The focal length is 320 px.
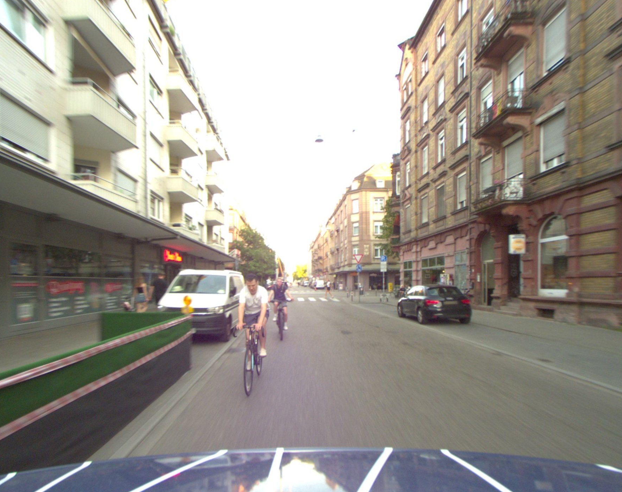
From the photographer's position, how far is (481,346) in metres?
8.50

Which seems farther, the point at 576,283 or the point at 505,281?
the point at 505,281

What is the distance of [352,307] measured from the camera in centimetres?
2110

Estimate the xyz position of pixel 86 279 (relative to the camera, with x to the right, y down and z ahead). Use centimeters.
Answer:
(-799, 119, 1055)

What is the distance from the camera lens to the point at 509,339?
31.1 feet

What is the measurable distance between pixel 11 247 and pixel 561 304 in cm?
1655

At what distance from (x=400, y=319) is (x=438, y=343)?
552 cm

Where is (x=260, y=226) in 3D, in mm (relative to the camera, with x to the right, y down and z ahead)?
(-10109, -3533, 62411)

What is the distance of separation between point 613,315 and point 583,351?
3.46 meters

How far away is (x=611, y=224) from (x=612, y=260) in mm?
1046

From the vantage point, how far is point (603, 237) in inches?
422

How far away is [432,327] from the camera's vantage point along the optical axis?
11.8m

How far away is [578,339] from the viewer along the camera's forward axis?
9.07 metres

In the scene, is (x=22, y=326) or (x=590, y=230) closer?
(x=22, y=326)

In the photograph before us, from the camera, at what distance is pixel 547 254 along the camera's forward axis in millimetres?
13271

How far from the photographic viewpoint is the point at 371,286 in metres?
44.9

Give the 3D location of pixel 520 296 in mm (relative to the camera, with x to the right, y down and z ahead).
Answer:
(8970, 2275, 14695)

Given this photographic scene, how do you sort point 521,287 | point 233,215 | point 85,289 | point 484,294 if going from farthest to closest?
point 233,215
point 484,294
point 521,287
point 85,289

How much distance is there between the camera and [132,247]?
533 inches

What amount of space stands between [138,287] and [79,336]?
3.07 meters

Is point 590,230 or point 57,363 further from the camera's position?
point 590,230

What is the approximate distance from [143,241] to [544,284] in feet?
54.6

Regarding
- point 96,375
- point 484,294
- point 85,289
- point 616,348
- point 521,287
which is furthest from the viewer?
point 484,294
